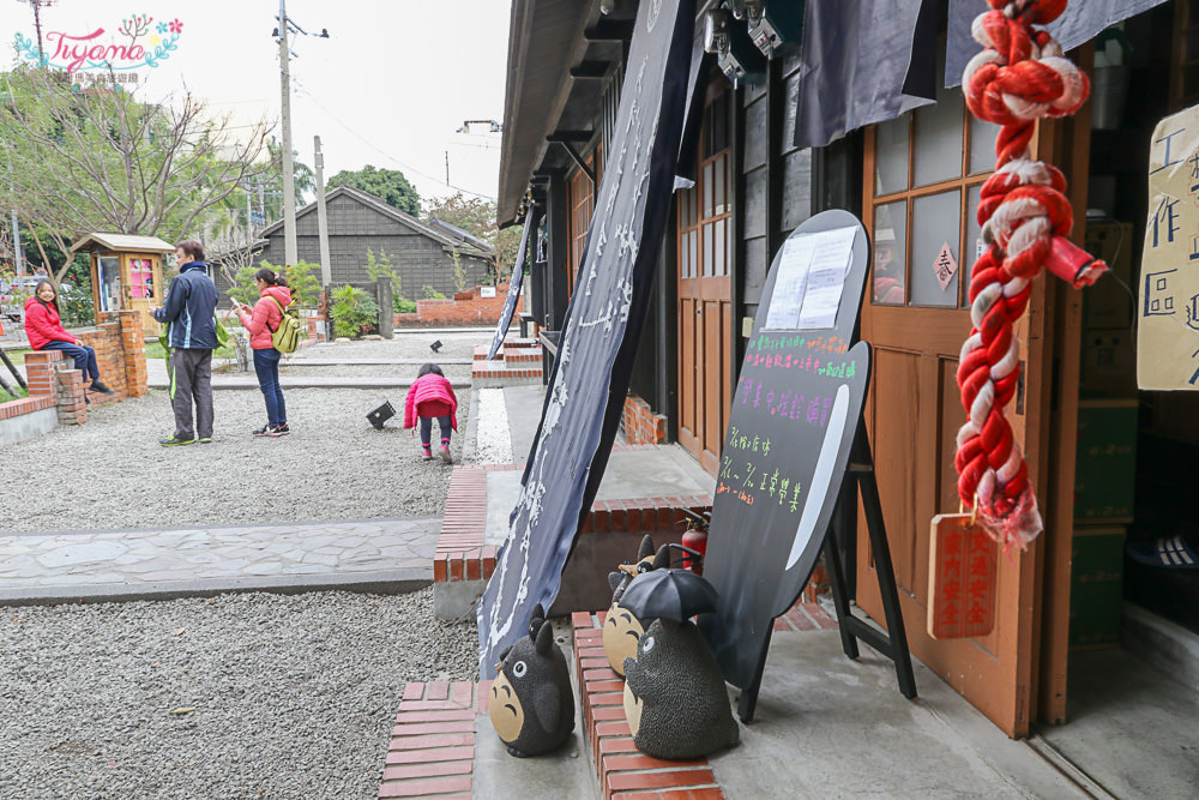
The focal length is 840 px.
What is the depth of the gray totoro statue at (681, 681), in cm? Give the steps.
Opposite edges: (681, 621), (681, 760)
Real span ≈ 33.5 cm
Span in the image = 760 - 621 = 139 px
Depth = focal length * real span / span in the image = 840 * 33.5 / 139 = 202.4 cm
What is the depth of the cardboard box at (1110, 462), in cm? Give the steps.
Opposite edges: (1108, 400), (1103, 524)
Real span ≈ 39.4 cm
Span in the image = sqrt((1108 - 1103)^2 + (524 - 400)^2) = 124 px
Depth = focal length * real span / span in the image = 840 * 39.4 / 124 = 266.9 cm
